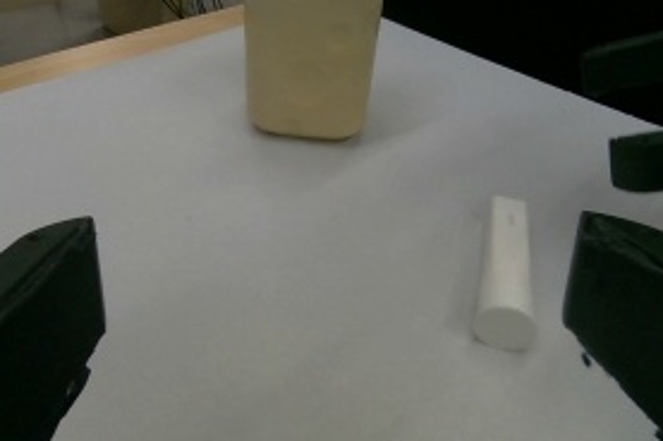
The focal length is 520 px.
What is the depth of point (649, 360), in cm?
7.4
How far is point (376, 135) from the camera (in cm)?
37.3
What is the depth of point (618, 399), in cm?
21.7
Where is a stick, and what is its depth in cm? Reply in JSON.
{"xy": [503, 272], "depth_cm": 24.1}
